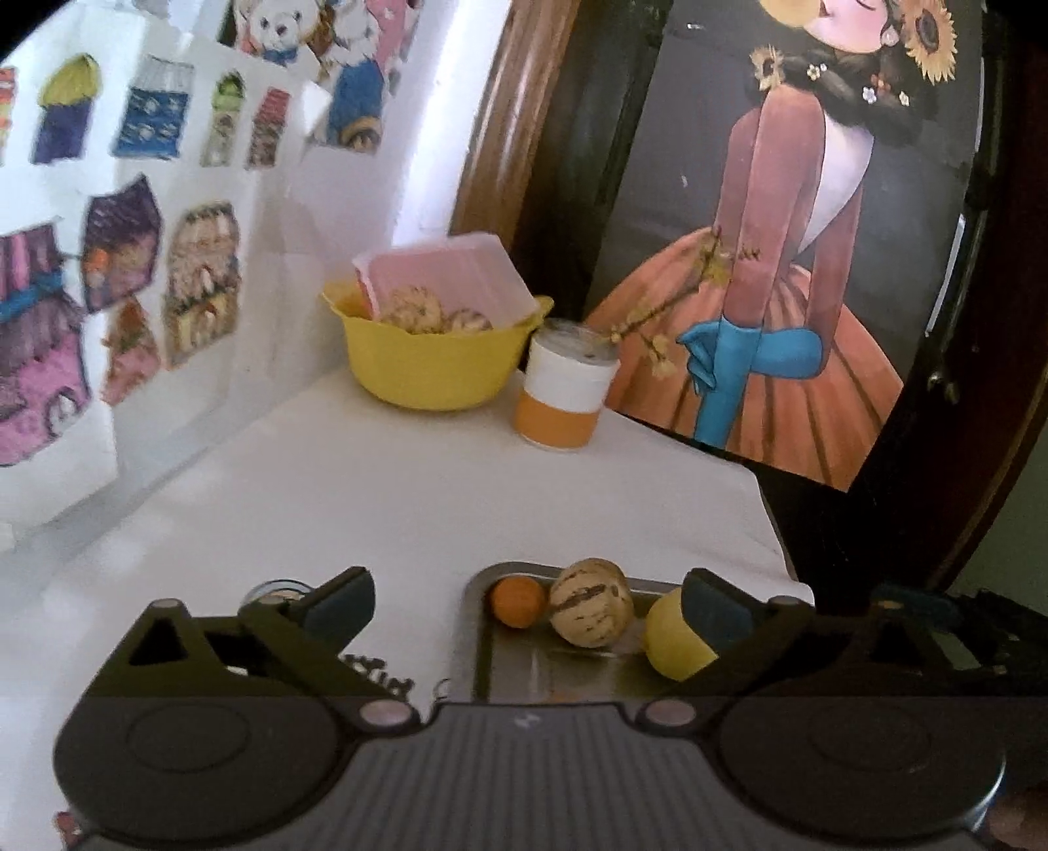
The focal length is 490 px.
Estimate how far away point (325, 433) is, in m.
0.38
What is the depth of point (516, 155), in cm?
46.5
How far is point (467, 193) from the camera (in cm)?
49.0
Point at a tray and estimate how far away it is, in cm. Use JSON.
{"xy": [500, 663], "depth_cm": 23.9}
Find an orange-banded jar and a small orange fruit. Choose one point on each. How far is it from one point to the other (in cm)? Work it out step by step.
Orange-banded jar: pixel (573, 364), depth ~ 40.9 cm
Small orange fruit: pixel (518, 598), depth ~ 25.5 cm
Difference across the image ~ 16.0 cm
Depth difference = 40.9 - 25.5 = 15.4 cm
Total distance = sqrt(difference across the image**2 + depth difference**2) = sqrt(16.0**2 + 15.4**2) = 22.2 cm
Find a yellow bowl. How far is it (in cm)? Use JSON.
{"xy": [456, 370], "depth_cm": 40.5}
